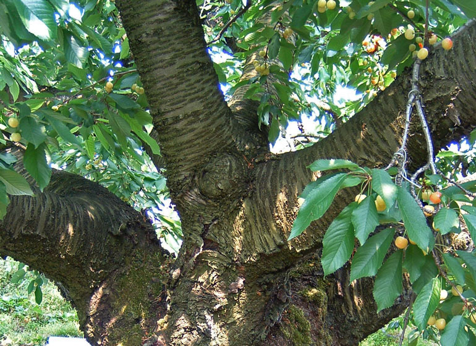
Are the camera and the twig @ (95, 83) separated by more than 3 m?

No.

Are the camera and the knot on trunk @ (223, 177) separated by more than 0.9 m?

Yes.

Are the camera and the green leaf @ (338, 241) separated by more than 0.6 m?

Yes.

